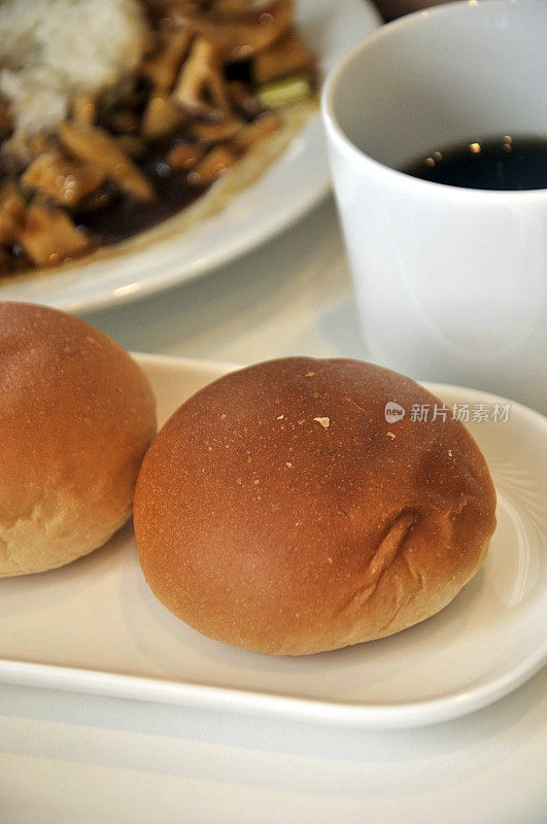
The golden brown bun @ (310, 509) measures 8.8 cm across.
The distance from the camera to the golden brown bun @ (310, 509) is 31.9 cm.
